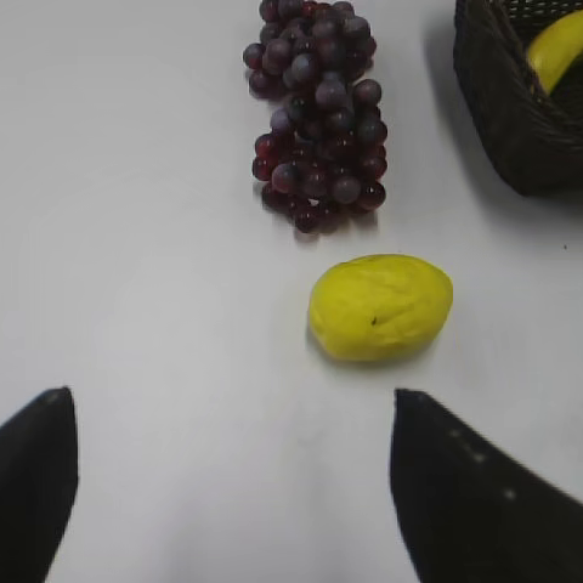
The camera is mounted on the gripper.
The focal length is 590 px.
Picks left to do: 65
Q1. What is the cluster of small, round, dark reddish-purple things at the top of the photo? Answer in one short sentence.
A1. It is a bunch of grapes, possibly artificial.

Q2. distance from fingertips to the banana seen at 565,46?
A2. 412 mm

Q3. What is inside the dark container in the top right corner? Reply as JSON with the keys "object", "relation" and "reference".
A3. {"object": "yellow fruit that looks like a banana", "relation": "in", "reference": "dark container"}

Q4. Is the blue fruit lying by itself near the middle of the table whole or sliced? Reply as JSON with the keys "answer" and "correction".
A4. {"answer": "whole", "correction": "The fruit near the middle of the table is yellow, not blue."}

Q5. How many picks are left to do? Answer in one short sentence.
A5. There are 65 picks left to do.

